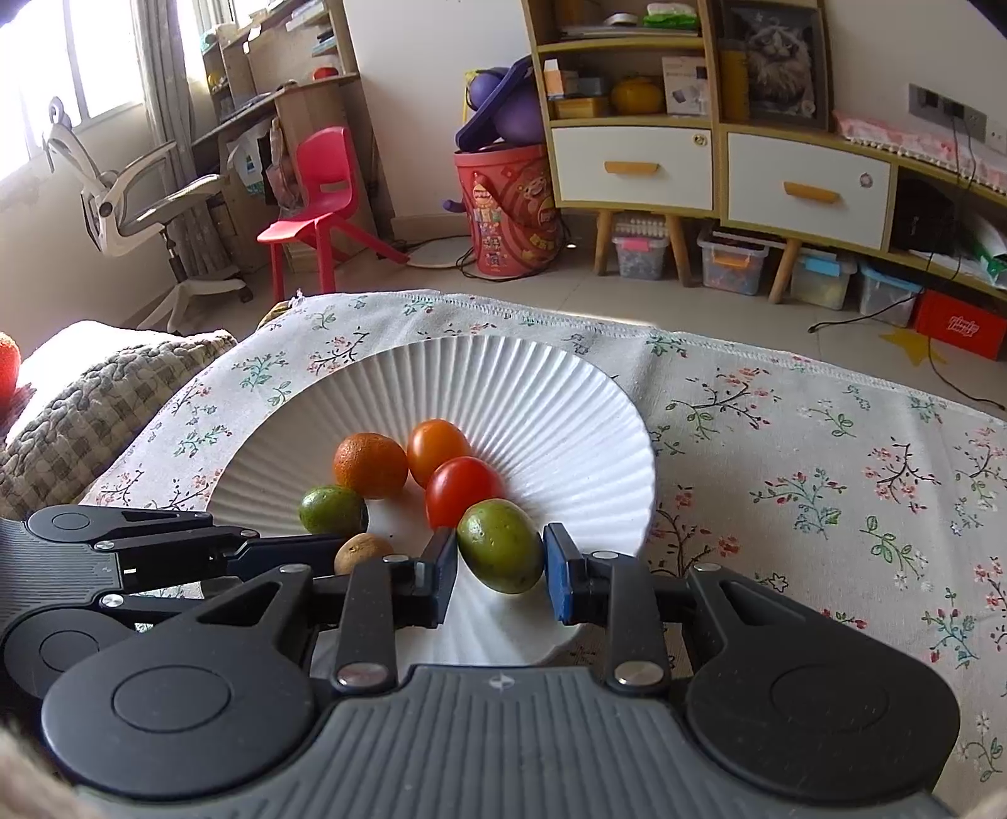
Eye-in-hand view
### I'd like to know which is nearer the camera: the green fruit at 501,550 or the smooth orange fruit at 369,462. Format: JSON
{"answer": "green fruit"}

### Grasp planning: width of the green fruit at 501,550? Use mm. Format: JSON
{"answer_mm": 22}

### Measure the width of the smooth orange fruit at 369,462 from the image. Use mm. Format: JSON
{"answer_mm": 37}

### Estimate the distance that separates the green fruit at 501,550 and the white plate at 564,439. Use mm. Format: JSON
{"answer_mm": 96}

